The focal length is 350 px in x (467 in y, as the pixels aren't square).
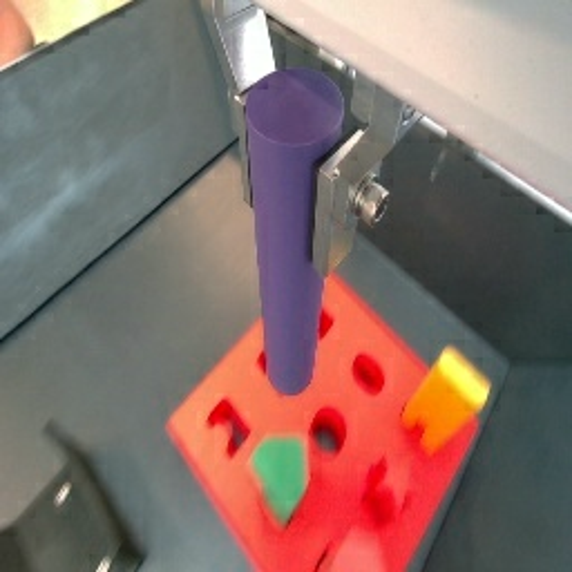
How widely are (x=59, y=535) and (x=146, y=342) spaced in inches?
6.88

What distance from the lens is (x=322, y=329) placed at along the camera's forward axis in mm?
433

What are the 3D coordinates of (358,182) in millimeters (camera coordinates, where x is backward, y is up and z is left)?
(-107, 24, -24)

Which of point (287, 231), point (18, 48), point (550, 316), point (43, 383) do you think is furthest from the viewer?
point (18, 48)

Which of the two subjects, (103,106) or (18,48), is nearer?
(103,106)

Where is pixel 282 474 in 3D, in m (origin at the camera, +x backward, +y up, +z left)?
(-0.241, -0.099, -0.002)

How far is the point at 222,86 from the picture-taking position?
595 millimetres

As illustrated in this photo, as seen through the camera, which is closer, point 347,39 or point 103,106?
point 347,39

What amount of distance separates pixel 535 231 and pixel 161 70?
52.9 cm

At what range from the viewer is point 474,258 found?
16.13 inches

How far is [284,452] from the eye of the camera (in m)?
0.248

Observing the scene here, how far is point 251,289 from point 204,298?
65 mm

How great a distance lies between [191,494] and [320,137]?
0.349 metres

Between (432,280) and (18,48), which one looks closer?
(432,280)

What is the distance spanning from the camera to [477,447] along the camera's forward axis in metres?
0.393

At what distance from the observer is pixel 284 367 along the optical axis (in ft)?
0.648

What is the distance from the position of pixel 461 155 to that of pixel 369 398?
0.217 meters

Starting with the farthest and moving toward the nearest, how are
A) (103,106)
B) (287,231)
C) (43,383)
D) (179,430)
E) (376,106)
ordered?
(103,106) > (43,383) > (179,430) > (287,231) > (376,106)

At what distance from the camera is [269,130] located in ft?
0.372

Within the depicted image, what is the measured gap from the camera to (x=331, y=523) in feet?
1.046

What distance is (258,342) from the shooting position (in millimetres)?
397

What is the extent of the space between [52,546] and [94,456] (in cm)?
7.0

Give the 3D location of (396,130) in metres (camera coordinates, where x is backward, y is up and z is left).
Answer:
(-0.097, 0.033, -0.033)
